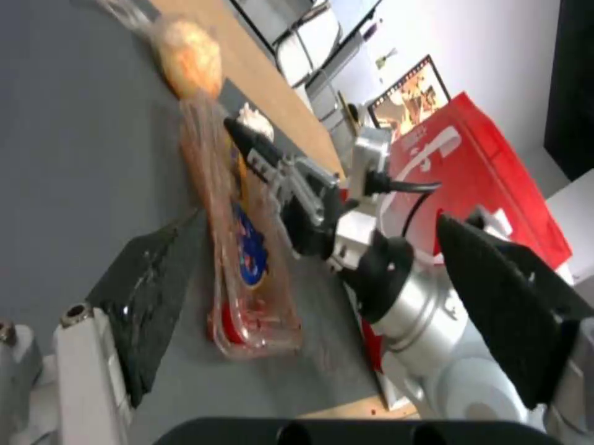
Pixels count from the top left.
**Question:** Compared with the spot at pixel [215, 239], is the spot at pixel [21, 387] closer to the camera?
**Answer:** Yes

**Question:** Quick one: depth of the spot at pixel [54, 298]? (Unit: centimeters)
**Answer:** 15.8

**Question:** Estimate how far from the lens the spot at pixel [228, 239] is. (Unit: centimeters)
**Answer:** 24.1

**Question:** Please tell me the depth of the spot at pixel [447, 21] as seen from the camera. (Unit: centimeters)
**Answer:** 346.2

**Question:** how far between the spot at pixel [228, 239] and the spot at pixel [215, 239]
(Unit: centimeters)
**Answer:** 1.0

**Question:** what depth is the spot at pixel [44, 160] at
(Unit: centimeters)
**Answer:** 18.4

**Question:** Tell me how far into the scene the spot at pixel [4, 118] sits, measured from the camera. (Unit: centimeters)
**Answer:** 17.5

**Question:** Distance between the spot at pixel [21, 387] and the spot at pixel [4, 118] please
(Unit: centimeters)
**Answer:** 17.2

